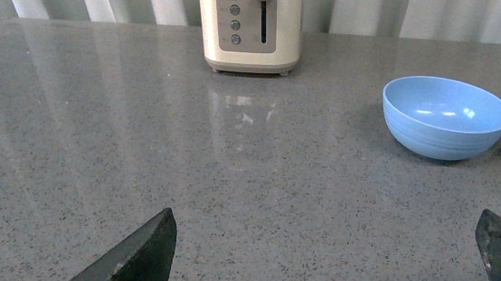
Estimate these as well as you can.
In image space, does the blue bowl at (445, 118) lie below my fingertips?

Nope

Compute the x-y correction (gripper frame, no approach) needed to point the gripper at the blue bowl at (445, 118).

18.1 centimeters right, then 12.0 centimeters down

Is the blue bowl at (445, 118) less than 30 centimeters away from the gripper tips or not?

Nope

